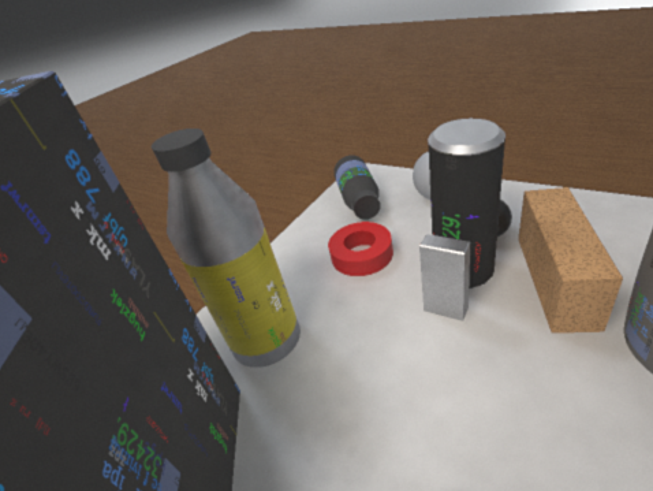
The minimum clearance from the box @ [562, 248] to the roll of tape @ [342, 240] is 4.7 in.
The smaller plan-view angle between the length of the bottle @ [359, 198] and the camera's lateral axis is 81°.
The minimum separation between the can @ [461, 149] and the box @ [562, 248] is 1.1 in.
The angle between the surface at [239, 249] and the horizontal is 90°.
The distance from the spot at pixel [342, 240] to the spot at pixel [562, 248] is 7.7 in.
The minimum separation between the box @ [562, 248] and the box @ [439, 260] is 2.2 in.
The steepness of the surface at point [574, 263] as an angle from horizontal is 0°.
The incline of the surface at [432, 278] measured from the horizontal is 90°.
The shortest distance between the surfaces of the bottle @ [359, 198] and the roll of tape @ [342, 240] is 0.8 in.
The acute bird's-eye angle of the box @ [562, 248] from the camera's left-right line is 82°.
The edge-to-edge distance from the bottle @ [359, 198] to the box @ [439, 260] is 5.2 in.
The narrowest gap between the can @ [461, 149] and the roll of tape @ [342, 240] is 1.7 in.
